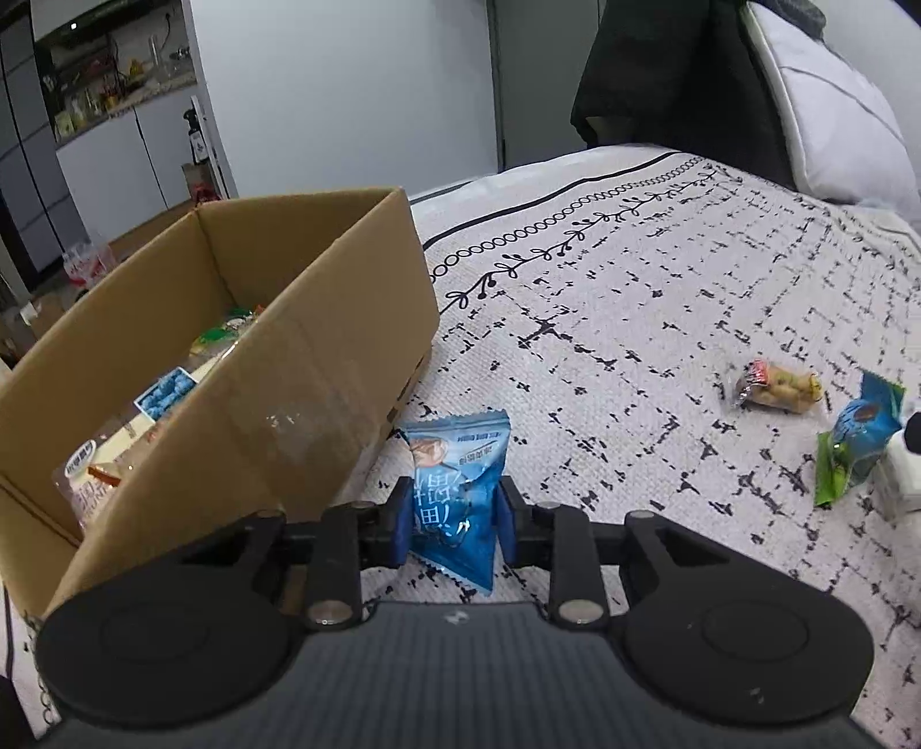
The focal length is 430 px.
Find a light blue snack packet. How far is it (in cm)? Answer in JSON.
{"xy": [458, 490], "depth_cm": 13.2}
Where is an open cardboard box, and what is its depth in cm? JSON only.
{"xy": [323, 358], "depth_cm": 12.9}
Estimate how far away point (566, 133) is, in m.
1.102
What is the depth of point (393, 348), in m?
0.168
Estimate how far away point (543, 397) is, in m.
0.194
